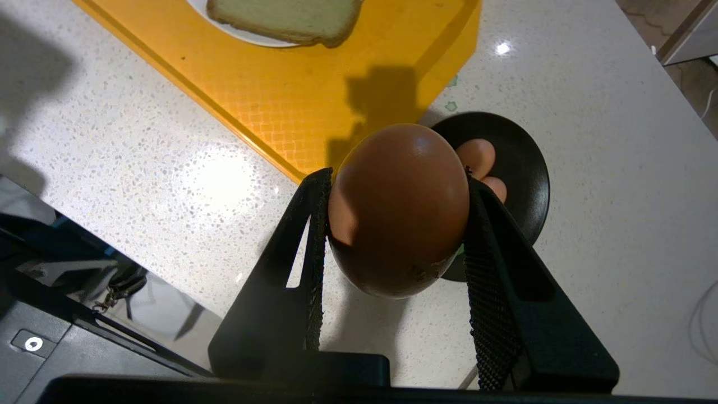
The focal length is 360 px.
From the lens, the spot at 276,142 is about 15 in away.
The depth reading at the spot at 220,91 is 14 in.
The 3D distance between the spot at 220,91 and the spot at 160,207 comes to 5 in.
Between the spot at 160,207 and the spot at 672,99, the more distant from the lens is the spot at 672,99.
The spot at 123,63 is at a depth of 14 in.
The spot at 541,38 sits 17 in from the camera.
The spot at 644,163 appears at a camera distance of 19 in.
